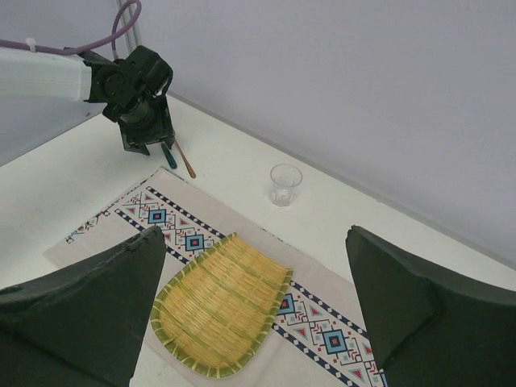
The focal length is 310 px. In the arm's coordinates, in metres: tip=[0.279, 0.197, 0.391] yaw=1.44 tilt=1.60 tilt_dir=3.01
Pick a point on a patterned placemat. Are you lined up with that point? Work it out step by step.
Patterned placemat: at (316, 343)
Spot straight below the gripper: below the image
Offset right in the image: about 0.121 m
Offset up in the image: about 0.062 m
Image right, in the arm's axes = (cos(yaw), sin(yaw)) = (cos(1.44), sin(1.44)) = (0.130, 0.991)
Image up, in the arm's axes = (-sin(yaw), cos(yaw)) = (-0.991, 0.130)
Move = offset right * image right + offset up * image up = 0.121 * (0.130, 0.991) + 0.062 * (-0.991, 0.130) = (-0.046, 0.128) m
Goal = tip + move = (0.279, 0.197) + (-0.046, 0.128) = (0.233, 0.325) m
Distance to move = sqrt((-0.046)^2 + 0.128^2) = 0.136 m
Lined up (within 0.02 m)? 0.136 >= 0.02, so no
